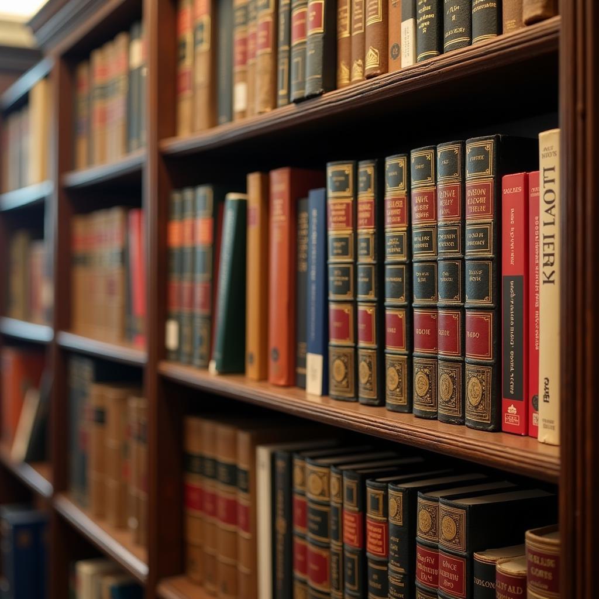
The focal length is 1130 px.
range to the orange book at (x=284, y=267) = 47.1 inches
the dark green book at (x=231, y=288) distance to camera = 50.3 inches
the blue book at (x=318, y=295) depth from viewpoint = 45.5 inches
